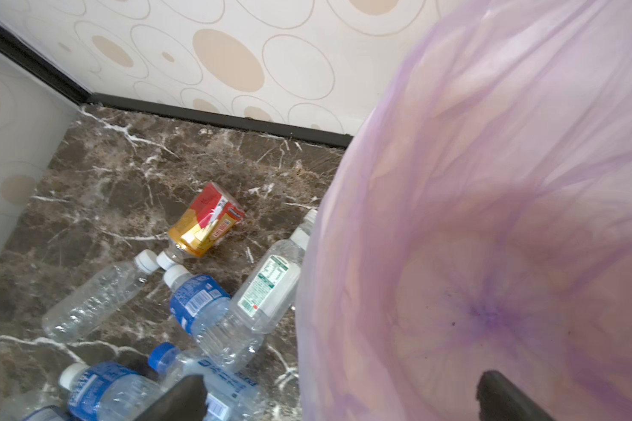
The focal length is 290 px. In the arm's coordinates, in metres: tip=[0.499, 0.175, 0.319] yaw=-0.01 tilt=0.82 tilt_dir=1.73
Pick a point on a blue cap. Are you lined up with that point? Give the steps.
Blue cap: at (165, 352)
Where the gripper would land if lowered vertically: (339, 389)
Offset right in the image ≈ -0.279 m
Offset up in the image ≈ -0.004 m
Image right, in the arm's axes = (cos(yaw), sin(yaw)) = (cos(-0.01), sin(-0.01)) = (1.000, -0.010)
Image up, in the arm's axes = (-sin(yaw), cos(yaw)) = (0.010, 1.000)
Move = offset right × image right + offset up × image up = -0.279 × (1.000, -0.010) + (-0.004) × (0.010, 1.000) = (-0.279, -0.001) m
New position = tip + move = (0.499, 0.175) + (-0.279, -0.001) = (0.220, 0.174) m
Distance to move = √((-0.279)² + (-0.001)²) = 0.279 m
Lined up (within 0.02 m)? 0.279 ≥ 0.02, so no
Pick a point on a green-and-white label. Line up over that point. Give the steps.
Green-and-white label: at (273, 271)
Where the gripper would land if lowered vertically: (339, 389)
Offset right in the image ≈ -0.128 m
Offset up in the image ≈ 0.086 m
Image right, in the arm's axes = (cos(yaw), sin(yaw)) = (cos(-0.01), sin(-0.01)) = (1.000, -0.010)
Image up, in the arm's axes = (-sin(yaw), cos(yaw)) = (0.010, 1.000)
Move = offset right × image right + offset up × image up = -0.128 × (1.000, -0.010) + 0.086 × (0.010, 1.000) = (-0.127, 0.087) m
New position = tip + move = (0.499, 0.175) + (-0.127, 0.087) = (0.372, 0.262) m
Distance to move = √((-0.127)² + 0.087²) = 0.154 m
Lined up already (within 0.02 m)? 0.154 ≥ 0.02, so no
